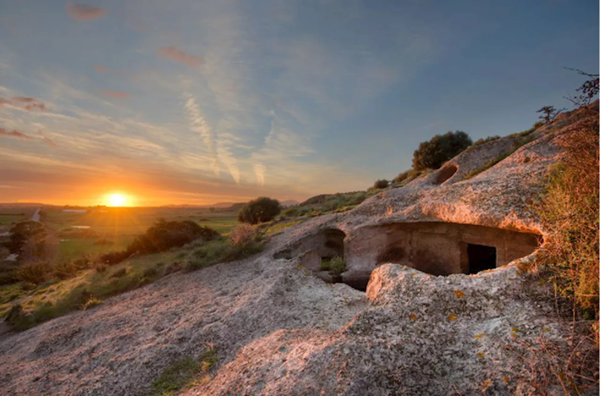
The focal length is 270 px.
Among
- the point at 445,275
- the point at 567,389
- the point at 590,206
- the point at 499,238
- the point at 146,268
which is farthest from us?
the point at 146,268

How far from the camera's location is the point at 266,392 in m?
3.97

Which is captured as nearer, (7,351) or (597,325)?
(597,325)

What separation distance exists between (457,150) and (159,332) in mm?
46242

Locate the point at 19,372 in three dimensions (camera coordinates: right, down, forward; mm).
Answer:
(-8561, 5352, 8328)

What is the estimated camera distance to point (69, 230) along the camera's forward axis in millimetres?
57219

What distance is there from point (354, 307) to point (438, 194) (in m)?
6.67

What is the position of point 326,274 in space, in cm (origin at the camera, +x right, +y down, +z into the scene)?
(116, 333, 1191)

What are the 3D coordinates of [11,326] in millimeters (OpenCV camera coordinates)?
(-14966, 6664, 14109)

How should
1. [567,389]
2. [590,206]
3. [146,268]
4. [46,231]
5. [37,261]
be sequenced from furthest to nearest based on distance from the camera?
[46,231], [37,261], [146,268], [590,206], [567,389]

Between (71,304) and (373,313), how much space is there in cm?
1763

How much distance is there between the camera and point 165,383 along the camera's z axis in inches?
230

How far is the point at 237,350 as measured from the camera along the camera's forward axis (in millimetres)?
6258

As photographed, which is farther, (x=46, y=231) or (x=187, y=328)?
(x=46, y=231)

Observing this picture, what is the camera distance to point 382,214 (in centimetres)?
1298

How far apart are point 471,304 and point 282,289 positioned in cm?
531

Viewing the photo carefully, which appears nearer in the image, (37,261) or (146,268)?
(146,268)

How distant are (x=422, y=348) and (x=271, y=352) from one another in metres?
2.67

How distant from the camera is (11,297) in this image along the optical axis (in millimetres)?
20141

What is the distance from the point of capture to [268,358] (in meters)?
4.89

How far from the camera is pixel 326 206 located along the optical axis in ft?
108

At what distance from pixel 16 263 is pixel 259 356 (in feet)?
142

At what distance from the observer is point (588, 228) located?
4.52 metres
